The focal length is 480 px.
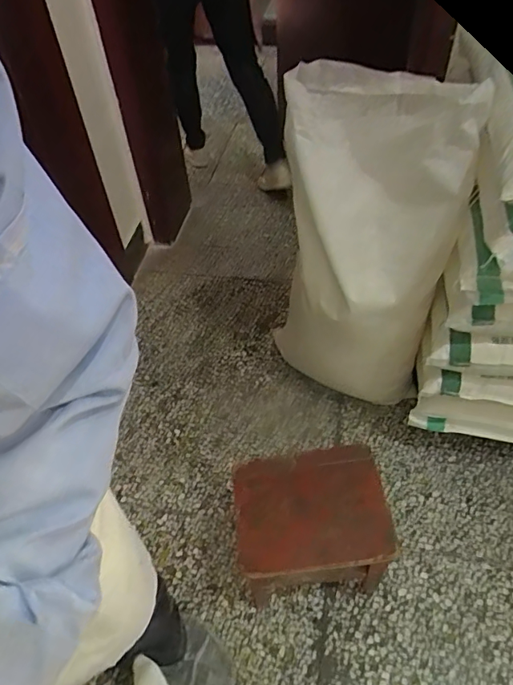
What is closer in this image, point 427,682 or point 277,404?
point 427,682

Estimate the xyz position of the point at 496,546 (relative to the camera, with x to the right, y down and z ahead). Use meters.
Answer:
(0.527, 0.448, 1.055)

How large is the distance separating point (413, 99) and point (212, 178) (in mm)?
1364

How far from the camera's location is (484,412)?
1.051m

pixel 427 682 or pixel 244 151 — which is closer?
pixel 427 682

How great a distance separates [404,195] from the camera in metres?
0.932

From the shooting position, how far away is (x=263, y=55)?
189.8 cm

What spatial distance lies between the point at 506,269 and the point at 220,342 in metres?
0.895

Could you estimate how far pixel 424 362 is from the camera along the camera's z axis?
99.8 cm

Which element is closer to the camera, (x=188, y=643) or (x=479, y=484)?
(x=188, y=643)

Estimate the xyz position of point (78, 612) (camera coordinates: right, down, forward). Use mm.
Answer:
(-82, 125, 223)

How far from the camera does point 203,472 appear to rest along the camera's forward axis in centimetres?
122.7

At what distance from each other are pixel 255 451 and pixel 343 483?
40.7 centimetres

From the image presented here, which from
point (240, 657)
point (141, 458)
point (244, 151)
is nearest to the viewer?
point (240, 657)

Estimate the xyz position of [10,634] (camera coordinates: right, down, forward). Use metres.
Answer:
(-0.100, 0.119, 0.196)

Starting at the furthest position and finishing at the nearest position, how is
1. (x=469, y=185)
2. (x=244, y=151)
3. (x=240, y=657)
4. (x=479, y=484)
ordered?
(x=244, y=151)
(x=479, y=484)
(x=240, y=657)
(x=469, y=185)

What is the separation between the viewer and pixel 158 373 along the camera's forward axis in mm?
1447

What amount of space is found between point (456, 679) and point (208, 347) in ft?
3.276

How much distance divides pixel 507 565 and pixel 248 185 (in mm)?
1560

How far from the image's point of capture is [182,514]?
1.162m

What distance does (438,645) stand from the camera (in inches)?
37.41

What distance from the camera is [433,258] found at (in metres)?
0.990

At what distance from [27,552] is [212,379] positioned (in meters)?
1.205
